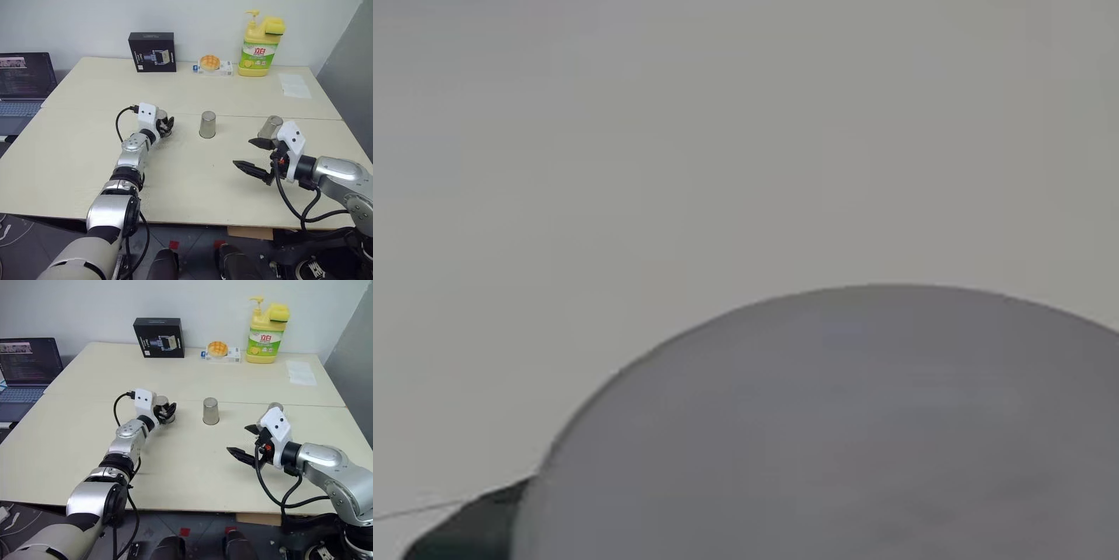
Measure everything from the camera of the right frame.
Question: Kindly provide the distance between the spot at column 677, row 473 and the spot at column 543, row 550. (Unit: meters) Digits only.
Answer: 0.010

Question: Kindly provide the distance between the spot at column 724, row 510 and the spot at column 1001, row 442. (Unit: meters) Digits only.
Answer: 0.019

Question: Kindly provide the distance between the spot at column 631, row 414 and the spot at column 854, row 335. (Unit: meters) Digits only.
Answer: 0.017

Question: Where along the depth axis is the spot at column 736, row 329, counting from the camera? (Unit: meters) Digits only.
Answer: 0.084

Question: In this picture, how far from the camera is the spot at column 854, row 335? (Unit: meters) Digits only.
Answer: 0.082

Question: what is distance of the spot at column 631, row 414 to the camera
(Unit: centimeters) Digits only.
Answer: 7.7

